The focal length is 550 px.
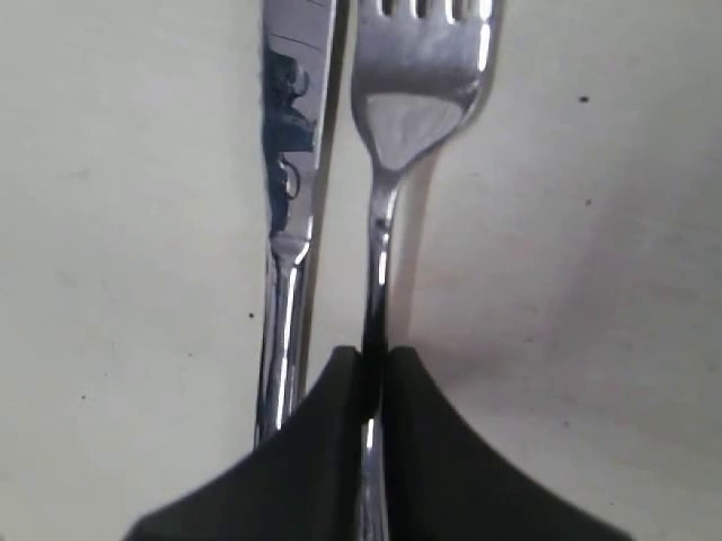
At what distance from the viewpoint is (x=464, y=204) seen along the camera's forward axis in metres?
0.11

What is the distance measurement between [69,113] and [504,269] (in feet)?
0.38

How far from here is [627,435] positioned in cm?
11.2

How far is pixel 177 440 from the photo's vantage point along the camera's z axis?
0.17 metres

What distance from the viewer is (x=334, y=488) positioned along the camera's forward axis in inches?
2.60

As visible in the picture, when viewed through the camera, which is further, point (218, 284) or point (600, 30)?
point (218, 284)

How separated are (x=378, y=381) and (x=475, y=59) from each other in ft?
0.23

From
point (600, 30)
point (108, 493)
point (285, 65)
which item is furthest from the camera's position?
point (108, 493)

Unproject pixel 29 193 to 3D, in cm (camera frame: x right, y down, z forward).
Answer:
(-9.4, -1.6, 16.1)

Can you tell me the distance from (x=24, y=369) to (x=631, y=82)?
19.8cm

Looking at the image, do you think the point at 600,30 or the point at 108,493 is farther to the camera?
the point at 108,493

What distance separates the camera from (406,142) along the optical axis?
10.7cm

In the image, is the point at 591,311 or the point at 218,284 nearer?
the point at 591,311

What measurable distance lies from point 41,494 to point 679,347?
222mm

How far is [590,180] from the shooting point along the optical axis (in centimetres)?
10.0

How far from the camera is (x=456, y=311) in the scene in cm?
11.9

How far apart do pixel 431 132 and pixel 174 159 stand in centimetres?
6.6

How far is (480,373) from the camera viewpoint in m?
0.12

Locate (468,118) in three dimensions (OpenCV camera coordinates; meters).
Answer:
(0.020, -0.024, 0.104)

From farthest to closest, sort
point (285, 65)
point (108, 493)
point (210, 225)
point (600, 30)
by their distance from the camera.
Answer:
point (108, 493) → point (210, 225) → point (285, 65) → point (600, 30)

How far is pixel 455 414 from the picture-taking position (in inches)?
3.49

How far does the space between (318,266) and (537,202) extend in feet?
0.17

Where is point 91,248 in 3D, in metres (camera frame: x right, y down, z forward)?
(-0.075, 0.000, 0.157)
